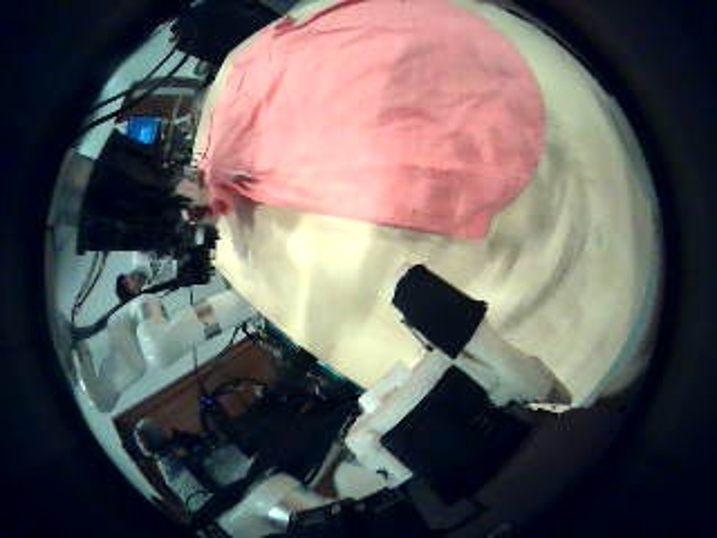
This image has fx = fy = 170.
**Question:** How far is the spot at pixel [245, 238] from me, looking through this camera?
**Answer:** The spot at pixel [245, 238] sits about 30.2 cm away.

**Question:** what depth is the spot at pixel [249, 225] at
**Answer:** 28.5 cm, roughly.

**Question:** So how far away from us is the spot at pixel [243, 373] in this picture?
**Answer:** 121.2 cm.

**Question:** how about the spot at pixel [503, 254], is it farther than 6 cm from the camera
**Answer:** Yep

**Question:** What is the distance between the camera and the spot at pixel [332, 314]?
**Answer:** Around 24.3 cm.

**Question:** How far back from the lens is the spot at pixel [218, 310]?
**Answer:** The depth is 32.9 cm.

